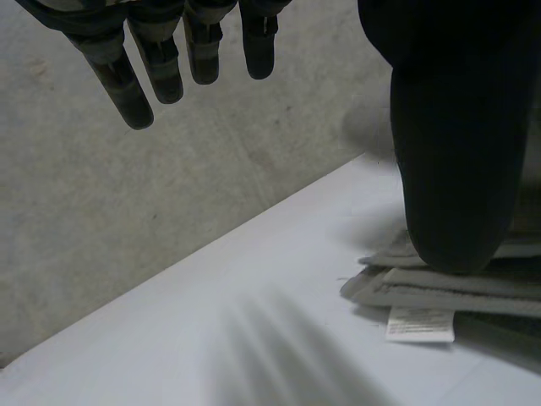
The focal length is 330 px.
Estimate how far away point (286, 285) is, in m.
0.356
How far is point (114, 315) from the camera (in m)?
0.541
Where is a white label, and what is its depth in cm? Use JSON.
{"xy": [420, 323], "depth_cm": 21.2}
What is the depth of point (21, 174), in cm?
55.9
